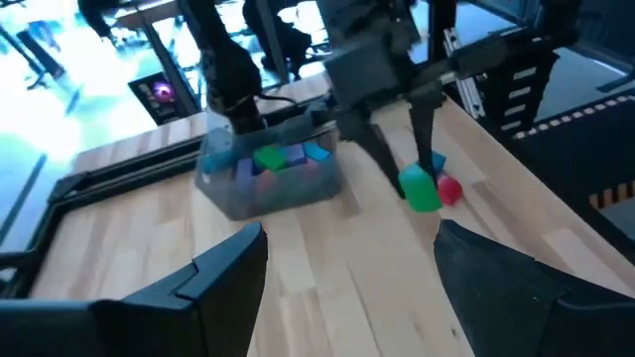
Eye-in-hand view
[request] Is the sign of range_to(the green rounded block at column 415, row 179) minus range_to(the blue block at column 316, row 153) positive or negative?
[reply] negative
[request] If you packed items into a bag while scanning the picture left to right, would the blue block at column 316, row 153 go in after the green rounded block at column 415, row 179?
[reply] no
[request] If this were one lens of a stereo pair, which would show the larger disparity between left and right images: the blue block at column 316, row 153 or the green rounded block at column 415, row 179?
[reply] the green rounded block
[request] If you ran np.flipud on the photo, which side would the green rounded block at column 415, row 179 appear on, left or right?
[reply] right
